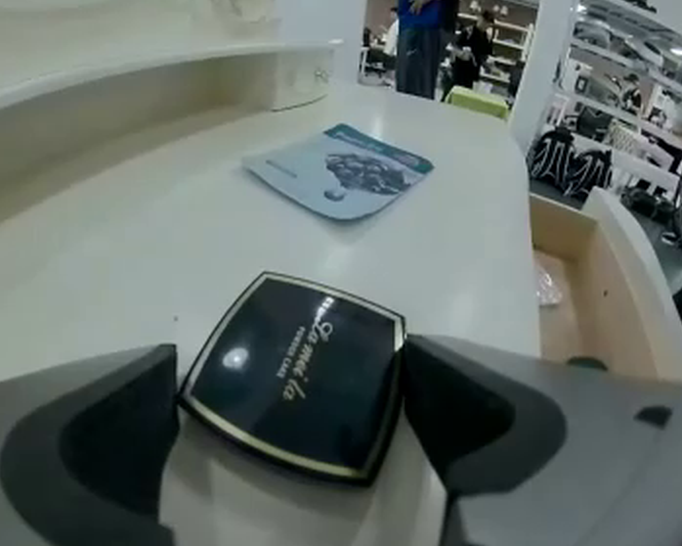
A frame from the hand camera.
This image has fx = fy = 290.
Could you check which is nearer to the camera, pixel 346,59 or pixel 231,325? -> pixel 231,325
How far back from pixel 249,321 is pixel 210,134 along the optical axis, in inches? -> approximately 6.0 inches
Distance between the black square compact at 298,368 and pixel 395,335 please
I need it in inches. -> approximately 1.5 inches
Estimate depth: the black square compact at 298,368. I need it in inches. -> approximately 4.3 inches
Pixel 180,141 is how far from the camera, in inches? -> approximately 9.5 inches
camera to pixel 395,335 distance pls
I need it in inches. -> approximately 4.6 inches
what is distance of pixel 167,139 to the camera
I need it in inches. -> approximately 9.5 inches
